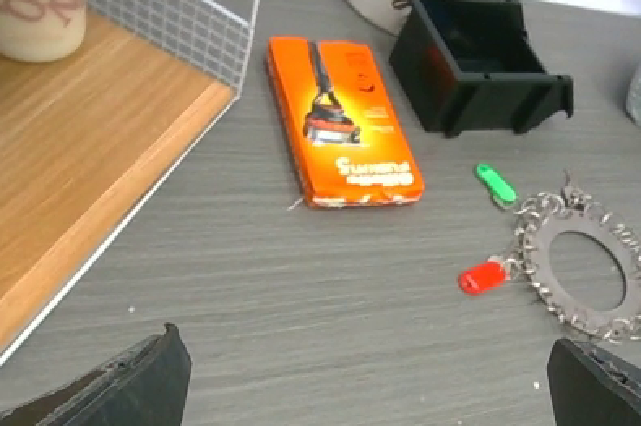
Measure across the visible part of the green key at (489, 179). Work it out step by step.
True span: about 5.0 cm
Edge pixels: (476, 167), (513, 203)
Span in pixels = sqrt((513 - 476)^2 + (203 - 167)^2) = 52 px
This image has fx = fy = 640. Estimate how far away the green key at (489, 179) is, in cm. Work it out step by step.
Distance from the camera = focal length * true span / span in pixels = 640 * 5.0 / 52 = 61.5 cm
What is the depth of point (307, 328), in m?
0.46
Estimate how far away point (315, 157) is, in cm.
51.8
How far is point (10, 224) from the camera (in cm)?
40.5
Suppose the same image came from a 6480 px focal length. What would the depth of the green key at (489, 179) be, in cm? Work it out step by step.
Distance from the camera = focal length * true span / span in pixels = 6480 * 5.0 / 52 = 623.1 cm
